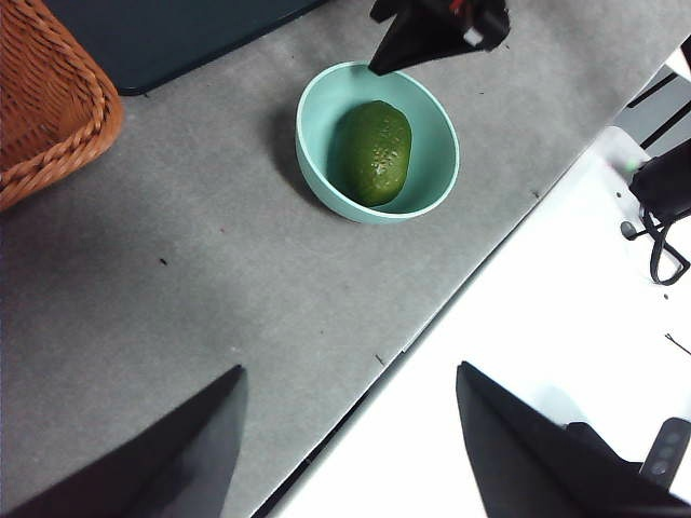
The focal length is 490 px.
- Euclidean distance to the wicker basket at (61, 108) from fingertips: 0.27 m
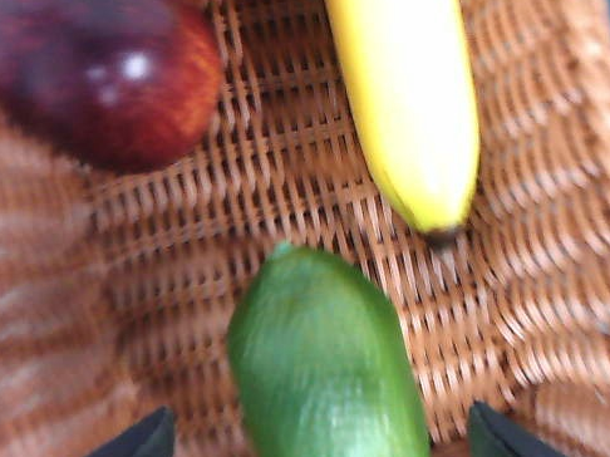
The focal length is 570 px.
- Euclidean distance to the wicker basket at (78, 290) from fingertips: 0.11 m
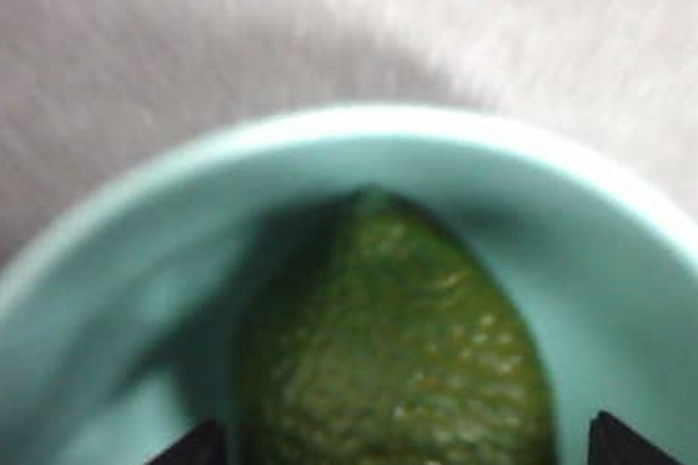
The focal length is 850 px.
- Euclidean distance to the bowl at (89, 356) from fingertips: 0.05 m
